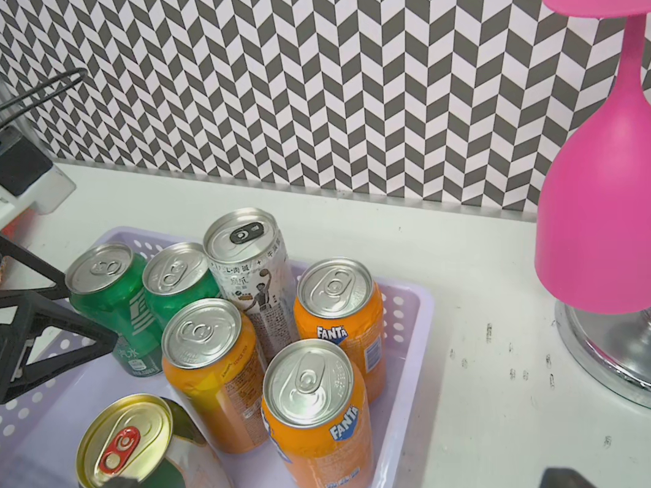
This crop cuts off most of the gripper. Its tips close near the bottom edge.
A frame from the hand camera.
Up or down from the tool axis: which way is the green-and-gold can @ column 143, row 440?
In the end effector's frame, the vertical direction toward the green-and-gold can @ column 143, row 440 is down.
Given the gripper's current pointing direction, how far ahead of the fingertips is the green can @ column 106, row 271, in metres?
In the pointing direction, the distance still to close between the jaws and the green can @ column 106, row 271 is 0.224 metres.
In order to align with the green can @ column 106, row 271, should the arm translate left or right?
To grasp the green can @ column 106, row 271, the jaws have to slide left.
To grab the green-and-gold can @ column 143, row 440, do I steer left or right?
With the gripper as reference, the green-and-gold can @ column 143, row 440 sits to the left.
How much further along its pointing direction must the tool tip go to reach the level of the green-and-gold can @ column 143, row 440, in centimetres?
Projected onto the approach axis, the distance from the fingertips to the green-and-gold can @ column 143, row 440 comes to 10.0 centimetres.
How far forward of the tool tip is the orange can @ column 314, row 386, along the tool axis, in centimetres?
Counting only the direction the gripper points, the orange can @ column 314, row 386 is ahead of the jaw tips by 11.7 centimetres.
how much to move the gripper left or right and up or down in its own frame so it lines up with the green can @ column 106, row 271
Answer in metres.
The in-plane displacement from the gripper axis to the green can @ column 106, row 271 amounts to 0.171 metres to the left and 0.073 metres down.
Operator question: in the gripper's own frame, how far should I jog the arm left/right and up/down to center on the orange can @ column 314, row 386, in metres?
In the gripper frame, pointing the fingers straight at the orange can @ column 314, row 386 calls for a shift of 0.002 metres to the left and 0.083 metres down.
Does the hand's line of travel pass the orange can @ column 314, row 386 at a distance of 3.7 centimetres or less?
no
